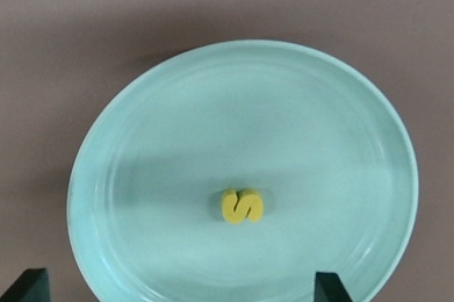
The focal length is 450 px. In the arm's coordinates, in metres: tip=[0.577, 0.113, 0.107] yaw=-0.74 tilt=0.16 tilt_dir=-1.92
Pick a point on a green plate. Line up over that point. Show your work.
Green plate: pixel (134, 175)
Going straight down, the gripper lands at: (185, 174)
Offset right in the picture ≈ -0.029 m
Offset up in the picture ≈ 0.001 m
Picture right, in the arm's axes = (cos(yaw), sin(yaw)) = (cos(-0.74), sin(-0.74)) = (0.738, -0.674)
Picture up, in the arm's axes = (-sin(yaw), cos(yaw)) = (0.674, 0.738)
Move = offset right × picture right + offset up × picture up = -0.029 × (0.738, -0.674) + 0.001 × (0.674, 0.738) = (-0.021, 0.020) m
Goal = tip + move = (0.577, 0.113) + (-0.021, 0.020) = (0.556, 0.133) m
Distance to move = √((-0.021)² + 0.020²) = 0.029 m
Lined up before the move (within 0.02 m)? 0.029 ≥ 0.02, so no
